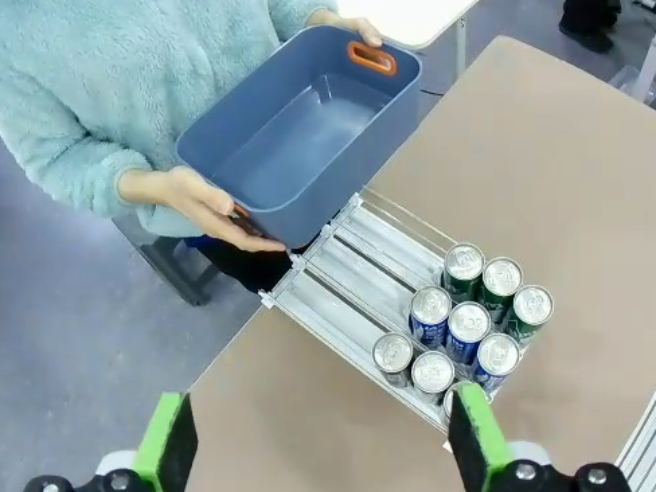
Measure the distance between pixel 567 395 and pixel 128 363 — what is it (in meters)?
1.619

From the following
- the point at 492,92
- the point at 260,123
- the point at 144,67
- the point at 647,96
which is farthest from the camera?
the point at 647,96

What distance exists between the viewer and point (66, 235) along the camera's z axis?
6.913 ft

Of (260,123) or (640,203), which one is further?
(640,203)

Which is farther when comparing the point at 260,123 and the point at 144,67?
the point at 260,123

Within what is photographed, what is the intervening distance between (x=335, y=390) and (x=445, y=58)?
1.881 meters

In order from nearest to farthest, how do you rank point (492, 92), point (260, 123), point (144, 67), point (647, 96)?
point (144, 67), point (260, 123), point (492, 92), point (647, 96)

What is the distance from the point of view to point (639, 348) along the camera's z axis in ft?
2.075

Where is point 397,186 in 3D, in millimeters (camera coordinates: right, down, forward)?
(120, -104, 832)

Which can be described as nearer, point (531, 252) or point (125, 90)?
point (125, 90)

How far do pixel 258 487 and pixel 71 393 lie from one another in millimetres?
1456

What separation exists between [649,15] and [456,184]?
2.354m

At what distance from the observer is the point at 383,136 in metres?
0.561

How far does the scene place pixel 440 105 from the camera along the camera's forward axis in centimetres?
89.1

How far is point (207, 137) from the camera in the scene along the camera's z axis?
1.985ft

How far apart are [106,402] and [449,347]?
5.095 feet

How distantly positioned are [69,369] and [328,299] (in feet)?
5.099

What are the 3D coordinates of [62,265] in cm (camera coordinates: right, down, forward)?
(-123.9, 9.0, 203.4)

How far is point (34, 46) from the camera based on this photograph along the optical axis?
1.494ft

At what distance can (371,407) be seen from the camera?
2.240 feet

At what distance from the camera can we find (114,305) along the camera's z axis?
6.177 feet

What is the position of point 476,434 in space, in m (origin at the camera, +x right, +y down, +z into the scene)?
(0.037, 0.047, 0.111)

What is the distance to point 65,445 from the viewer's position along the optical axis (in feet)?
5.379
